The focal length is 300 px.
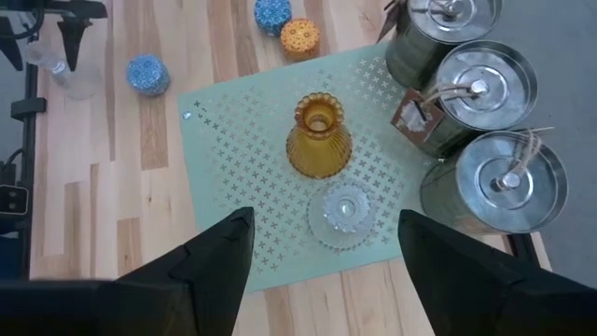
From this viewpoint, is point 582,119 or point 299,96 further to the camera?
point 582,119

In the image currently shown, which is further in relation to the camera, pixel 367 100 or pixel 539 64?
pixel 539 64

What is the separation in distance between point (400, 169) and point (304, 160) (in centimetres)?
10.2

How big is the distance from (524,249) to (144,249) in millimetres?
556

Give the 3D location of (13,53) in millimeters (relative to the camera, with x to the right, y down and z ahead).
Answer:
(-414, -168, 433)

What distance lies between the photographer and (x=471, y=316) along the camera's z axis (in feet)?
0.222

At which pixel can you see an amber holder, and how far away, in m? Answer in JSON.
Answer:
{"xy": [317, 140], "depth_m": 0.244}

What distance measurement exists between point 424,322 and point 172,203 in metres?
0.412

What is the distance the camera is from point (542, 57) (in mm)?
1364

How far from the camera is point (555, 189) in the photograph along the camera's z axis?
0.216 metres

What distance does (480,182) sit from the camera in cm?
22.5

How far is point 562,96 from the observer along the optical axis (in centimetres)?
131.3

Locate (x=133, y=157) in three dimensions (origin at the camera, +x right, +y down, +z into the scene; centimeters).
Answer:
(-27.5, -2.0, 49.7)

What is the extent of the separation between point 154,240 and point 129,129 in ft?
0.642

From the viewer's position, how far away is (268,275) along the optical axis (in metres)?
0.296

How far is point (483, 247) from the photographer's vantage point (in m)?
0.074

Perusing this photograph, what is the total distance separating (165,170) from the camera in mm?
488

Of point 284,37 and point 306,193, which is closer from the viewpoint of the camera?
point 306,193
